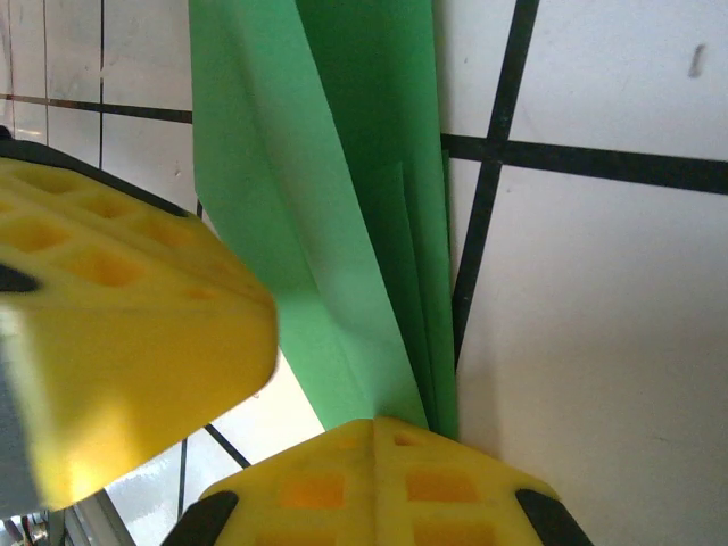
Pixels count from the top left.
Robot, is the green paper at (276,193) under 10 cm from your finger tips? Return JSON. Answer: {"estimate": true}
